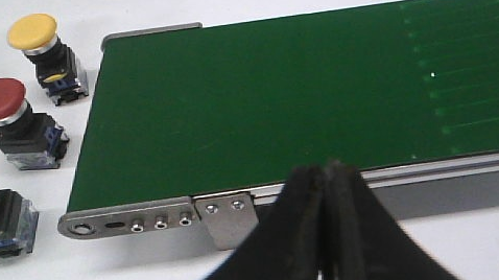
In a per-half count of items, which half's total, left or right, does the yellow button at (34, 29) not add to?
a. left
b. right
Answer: b. right
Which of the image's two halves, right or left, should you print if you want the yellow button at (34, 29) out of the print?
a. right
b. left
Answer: a. right
